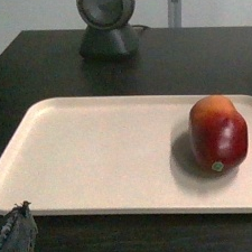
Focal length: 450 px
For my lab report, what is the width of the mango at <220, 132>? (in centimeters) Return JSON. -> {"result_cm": 5.9}
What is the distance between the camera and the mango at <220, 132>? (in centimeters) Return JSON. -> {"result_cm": 44.1}
